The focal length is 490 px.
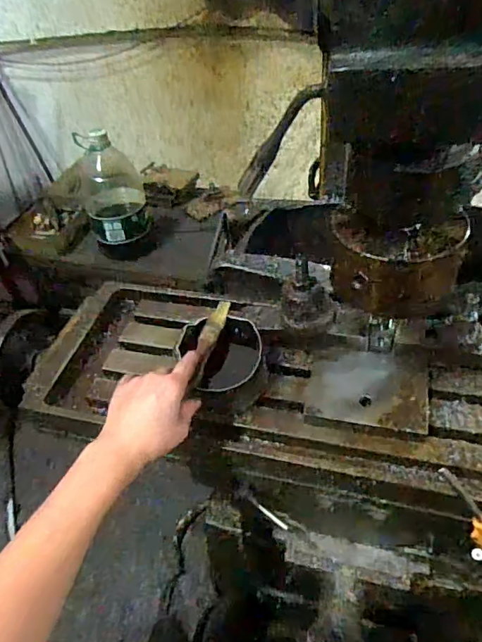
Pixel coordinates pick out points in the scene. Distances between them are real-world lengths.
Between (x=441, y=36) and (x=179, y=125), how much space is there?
1.679 meters

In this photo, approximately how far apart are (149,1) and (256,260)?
1.256 metres

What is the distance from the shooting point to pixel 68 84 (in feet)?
6.230

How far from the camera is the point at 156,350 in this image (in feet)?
2.260

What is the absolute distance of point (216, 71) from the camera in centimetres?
162.7

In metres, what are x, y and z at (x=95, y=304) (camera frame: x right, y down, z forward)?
(-0.210, -0.024, 0.707)

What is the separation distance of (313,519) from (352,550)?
0.227 feet

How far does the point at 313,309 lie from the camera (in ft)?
1.881

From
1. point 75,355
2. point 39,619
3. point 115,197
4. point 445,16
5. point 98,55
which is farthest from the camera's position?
point 98,55

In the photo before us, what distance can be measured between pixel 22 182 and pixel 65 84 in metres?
0.469

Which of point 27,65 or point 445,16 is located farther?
point 27,65

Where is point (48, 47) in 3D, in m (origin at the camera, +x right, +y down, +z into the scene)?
(-0.685, -0.976, 1.742)

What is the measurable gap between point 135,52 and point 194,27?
0.923ft

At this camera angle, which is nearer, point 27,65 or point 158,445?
point 158,445

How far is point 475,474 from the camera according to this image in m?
0.495

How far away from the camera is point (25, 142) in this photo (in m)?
2.060

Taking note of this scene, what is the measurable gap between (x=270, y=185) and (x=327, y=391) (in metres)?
1.435

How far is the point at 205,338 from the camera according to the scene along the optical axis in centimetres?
56.2

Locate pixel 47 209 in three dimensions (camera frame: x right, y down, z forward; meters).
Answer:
(-0.654, -0.378, 1.652)

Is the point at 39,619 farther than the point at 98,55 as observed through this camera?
No

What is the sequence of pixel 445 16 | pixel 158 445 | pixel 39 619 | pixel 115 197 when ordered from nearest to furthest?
pixel 445 16, pixel 39 619, pixel 158 445, pixel 115 197

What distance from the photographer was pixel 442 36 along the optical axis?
297 mm

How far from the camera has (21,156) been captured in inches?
82.14
